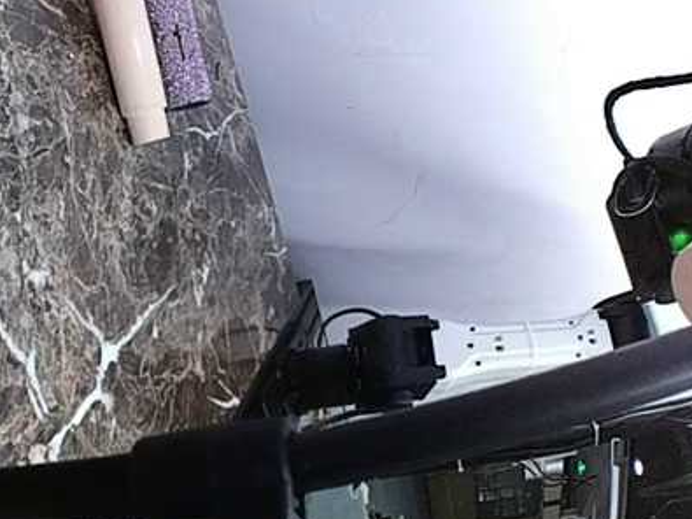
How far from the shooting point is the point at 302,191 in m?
0.774

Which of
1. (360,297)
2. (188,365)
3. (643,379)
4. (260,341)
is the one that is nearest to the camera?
(643,379)

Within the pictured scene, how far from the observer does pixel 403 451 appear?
108mm

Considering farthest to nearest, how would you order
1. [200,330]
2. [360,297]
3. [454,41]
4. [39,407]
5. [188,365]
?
[360,297] → [454,41] → [200,330] → [188,365] → [39,407]

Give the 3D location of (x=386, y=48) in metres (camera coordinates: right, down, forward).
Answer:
(0.055, -0.260, 0.716)

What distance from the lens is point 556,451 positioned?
31.27 inches

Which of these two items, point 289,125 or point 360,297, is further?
point 360,297

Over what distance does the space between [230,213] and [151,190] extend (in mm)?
149

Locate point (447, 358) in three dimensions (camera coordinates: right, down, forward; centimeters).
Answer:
(9.5, 9.0, 54.7)

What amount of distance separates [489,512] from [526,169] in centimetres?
499.5

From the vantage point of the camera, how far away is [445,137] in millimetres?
740

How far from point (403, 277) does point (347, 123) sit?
0.699ft

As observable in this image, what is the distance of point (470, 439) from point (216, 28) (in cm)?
60.9

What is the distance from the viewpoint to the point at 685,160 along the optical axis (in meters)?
0.297

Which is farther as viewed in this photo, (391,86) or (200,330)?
(391,86)

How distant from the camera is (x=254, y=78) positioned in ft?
2.423

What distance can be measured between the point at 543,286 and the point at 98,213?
24.19 inches

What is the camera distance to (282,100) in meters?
0.745

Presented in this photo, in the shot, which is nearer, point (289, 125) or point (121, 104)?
point (121, 104)

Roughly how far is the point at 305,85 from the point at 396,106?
4.59 inches

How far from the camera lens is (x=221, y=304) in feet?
1.579

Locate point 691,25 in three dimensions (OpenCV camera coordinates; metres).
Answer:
(0.458, -0.302, 0.662)

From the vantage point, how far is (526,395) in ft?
0.348
